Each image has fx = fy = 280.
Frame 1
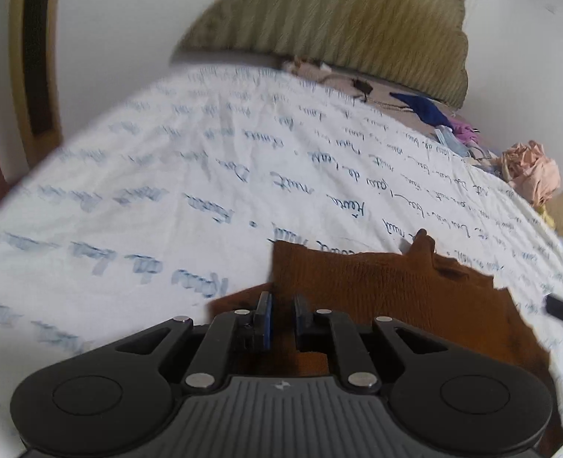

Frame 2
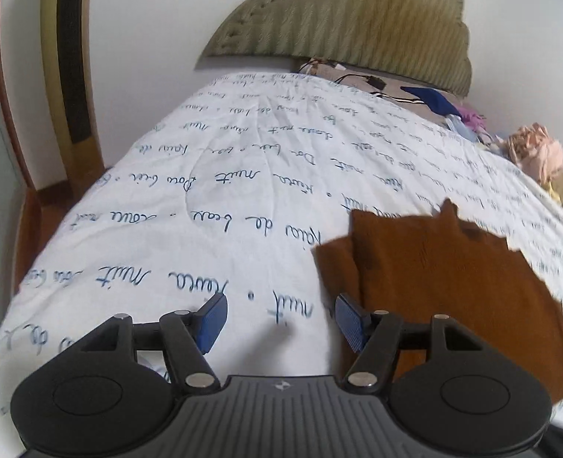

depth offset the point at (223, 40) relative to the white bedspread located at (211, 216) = 21.3in.
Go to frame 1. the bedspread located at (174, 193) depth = 8.3in.
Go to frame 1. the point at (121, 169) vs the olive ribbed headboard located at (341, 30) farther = The olive ribbed headboard located at (341, 30).
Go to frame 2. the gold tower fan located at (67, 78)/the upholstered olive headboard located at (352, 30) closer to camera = The gold tower fan.
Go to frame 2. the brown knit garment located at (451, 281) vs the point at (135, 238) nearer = The point at (135, 238).
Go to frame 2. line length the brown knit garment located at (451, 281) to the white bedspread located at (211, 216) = 9.7in.
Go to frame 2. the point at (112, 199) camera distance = 9.2in.
